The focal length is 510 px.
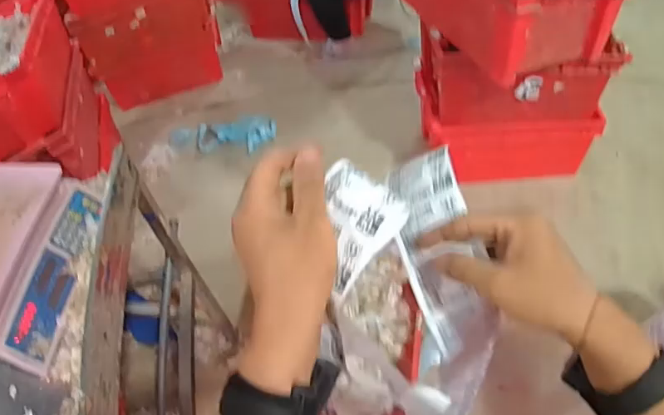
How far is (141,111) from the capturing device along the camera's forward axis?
2233mm

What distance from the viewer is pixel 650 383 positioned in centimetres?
26.4

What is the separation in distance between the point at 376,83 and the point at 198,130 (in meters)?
0.818

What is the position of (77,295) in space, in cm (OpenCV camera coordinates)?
(-44.1, 12.7, 79.1)

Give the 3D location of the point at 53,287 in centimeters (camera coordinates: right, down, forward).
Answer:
(-48.3, 11.0, 78.2)

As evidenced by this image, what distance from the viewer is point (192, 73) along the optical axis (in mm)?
2271

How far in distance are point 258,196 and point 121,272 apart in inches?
24.02

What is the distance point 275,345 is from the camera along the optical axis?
0.301 m

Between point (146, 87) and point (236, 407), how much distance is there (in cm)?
231.5

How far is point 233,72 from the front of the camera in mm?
2428

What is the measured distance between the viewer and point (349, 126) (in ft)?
7.057

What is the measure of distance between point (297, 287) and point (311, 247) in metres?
0.026

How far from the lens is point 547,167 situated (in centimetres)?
183.7

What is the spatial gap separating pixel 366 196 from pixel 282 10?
2.272 metres

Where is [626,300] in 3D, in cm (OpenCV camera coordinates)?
(97.4, 27.9, 148.0)

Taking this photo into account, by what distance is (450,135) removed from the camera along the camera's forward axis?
1.636 meters

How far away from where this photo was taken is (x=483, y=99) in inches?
59.36
